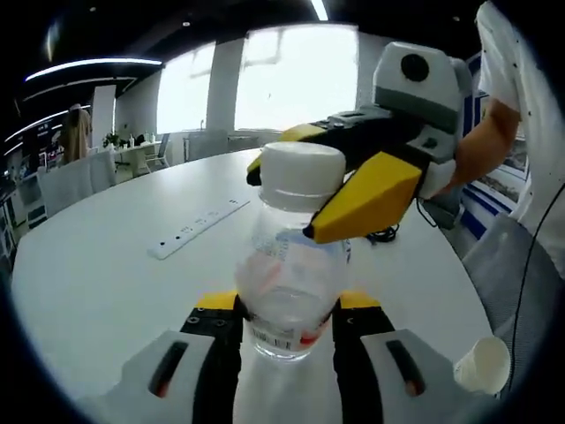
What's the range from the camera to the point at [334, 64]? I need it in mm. 1866
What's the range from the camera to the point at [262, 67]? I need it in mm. 2166
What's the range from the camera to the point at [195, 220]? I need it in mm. 369
